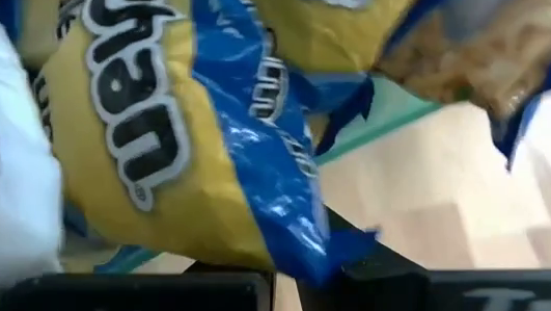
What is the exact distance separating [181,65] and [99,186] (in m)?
0.030

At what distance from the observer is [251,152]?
68mm

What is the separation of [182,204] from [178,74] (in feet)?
0.085

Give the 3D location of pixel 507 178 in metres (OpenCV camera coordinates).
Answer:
(0.110, 0.011, 0.165)

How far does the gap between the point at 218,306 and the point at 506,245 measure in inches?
6.55

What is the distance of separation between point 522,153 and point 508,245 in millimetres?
45

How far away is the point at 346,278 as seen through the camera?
62mm

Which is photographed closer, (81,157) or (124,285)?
(124,285)

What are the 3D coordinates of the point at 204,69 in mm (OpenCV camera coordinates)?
(-15, -18, 70)

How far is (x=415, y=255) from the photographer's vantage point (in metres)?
0.151

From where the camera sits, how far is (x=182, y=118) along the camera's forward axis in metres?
0.064

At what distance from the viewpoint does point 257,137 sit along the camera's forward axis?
70mm

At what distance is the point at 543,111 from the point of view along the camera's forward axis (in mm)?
175

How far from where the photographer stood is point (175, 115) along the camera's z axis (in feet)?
0.210

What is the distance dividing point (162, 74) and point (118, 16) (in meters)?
0.019

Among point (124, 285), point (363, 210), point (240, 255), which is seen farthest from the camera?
point (363, 210)

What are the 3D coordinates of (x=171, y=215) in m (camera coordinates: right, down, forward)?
(-0.020, 0.012, 0.065)

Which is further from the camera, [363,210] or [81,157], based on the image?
[363,210]

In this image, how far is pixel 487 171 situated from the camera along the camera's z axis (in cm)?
16.4

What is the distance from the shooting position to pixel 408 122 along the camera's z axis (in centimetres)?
16.3

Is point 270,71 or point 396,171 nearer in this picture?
point 270,71

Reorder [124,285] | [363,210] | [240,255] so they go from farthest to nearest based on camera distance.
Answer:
1. [363,210]
2. [240,255]
3. [124,285]
